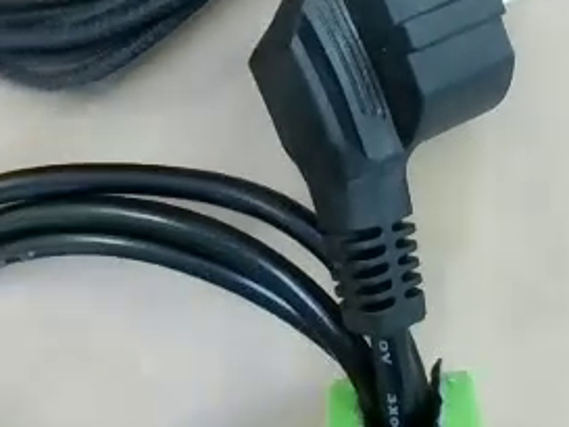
[INFO] the surface at (196, 350) camera depth: 19.3cm
[INFO] the surface at (94, 80) vs the surface at (340, 180) farther: The surface at (94, 80)
[INFO] distance from the surface at (340, 180) to the surface at (532, 215): 7.4cm
[INFO] lens-to-surface at (46, 140) distance: 17.6cm
[INFO] the surface at (532, 215) depth: 17.7cm
[INFO] measured depth of the surface at (334, 240): 13.1cm
[INFO] dist the surface at (94, 80) to the surface at (51, 234): 3.8cm
[INFO] true distance the surface at (196, 350) to the surface at (46, 140): 6.6cm
